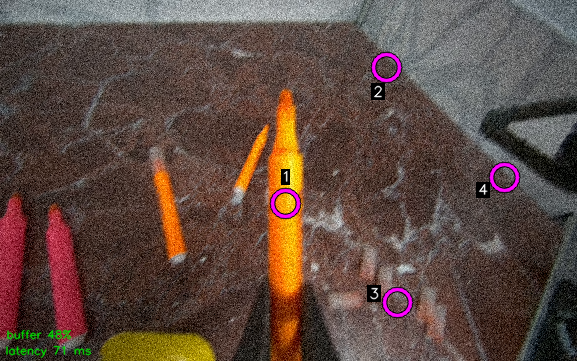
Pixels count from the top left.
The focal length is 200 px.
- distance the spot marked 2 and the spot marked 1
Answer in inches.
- Approx. 24.0 inches
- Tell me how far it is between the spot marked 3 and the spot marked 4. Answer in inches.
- Approx. 16.6 inches
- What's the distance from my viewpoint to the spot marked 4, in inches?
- Approx. 17.6 inches
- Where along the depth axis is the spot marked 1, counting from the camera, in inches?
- Approx. 3.2 inches
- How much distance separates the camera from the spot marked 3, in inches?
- Approx. 9.8 inches
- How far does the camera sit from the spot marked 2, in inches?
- Approx. 21.5 inches
